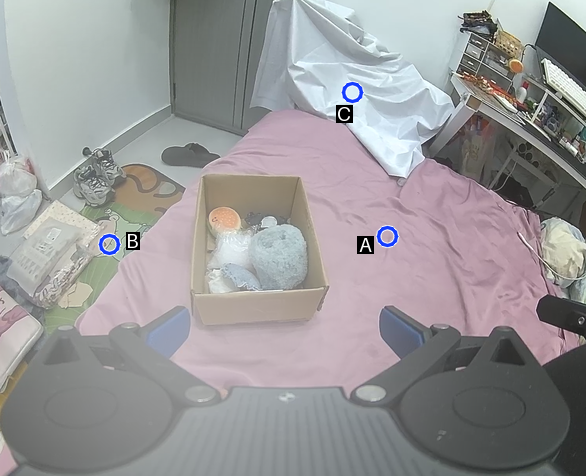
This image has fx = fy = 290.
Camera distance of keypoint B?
Maybe 92.0cm.
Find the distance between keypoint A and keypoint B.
approx 93.9cm
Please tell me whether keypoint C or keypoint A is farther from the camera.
Probably keypoint C.
